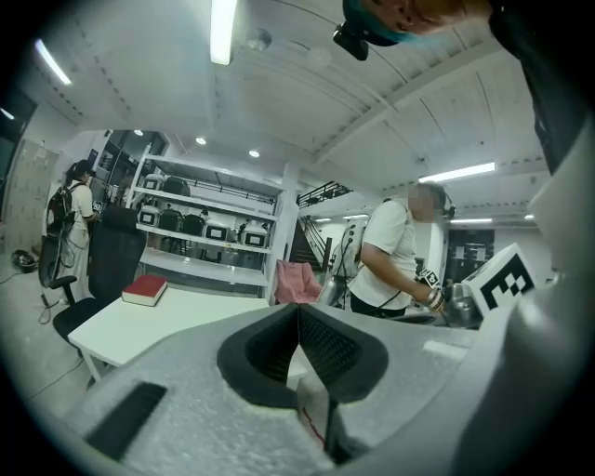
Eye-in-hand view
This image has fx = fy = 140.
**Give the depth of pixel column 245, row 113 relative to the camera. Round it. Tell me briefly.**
169 cm or so.

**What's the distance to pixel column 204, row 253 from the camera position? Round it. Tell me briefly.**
I'd estimate 302 cm.

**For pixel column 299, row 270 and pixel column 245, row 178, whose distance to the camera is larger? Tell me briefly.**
The more distant is pixel column 299, row 270.

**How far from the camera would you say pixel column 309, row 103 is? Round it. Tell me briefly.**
142 cm from the camera.

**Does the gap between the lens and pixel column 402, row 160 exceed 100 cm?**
yes

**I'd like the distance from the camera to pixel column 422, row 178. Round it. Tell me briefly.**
I'd estimate 172 cm.

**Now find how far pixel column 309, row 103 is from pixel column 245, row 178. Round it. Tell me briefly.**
Estimated: 128 cm.

